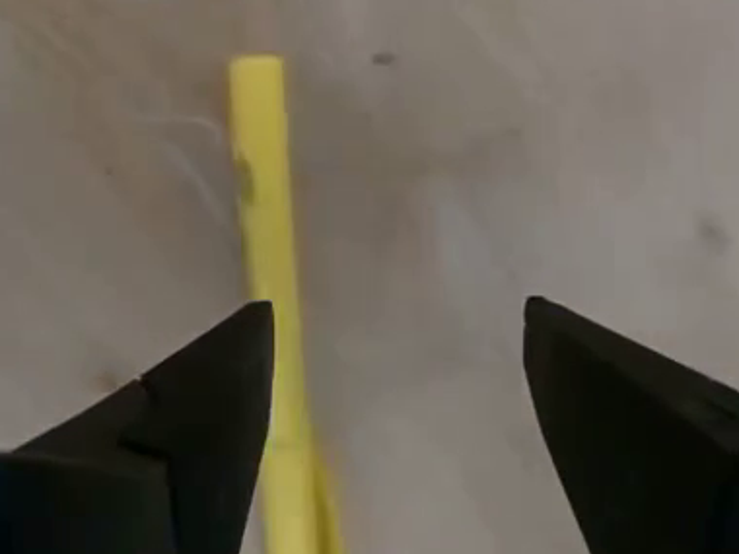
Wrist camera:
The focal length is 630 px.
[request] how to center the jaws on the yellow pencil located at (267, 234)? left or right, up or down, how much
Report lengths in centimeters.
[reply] left: 2.4 centimeters, then up: 1.1 centimeters
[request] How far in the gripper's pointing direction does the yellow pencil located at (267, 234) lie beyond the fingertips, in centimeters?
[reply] 1.4 centimeters
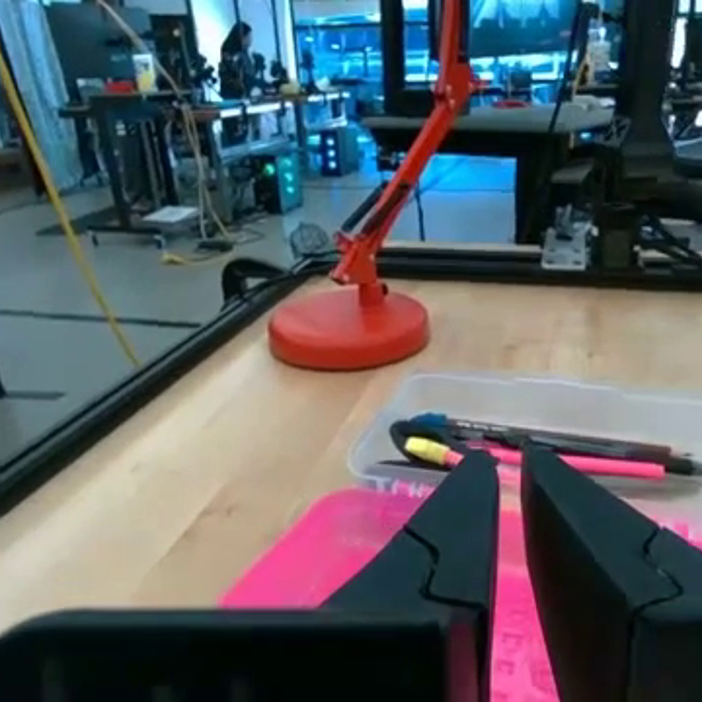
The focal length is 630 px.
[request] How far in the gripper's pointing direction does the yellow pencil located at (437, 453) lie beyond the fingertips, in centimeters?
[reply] 23.9 centimeters
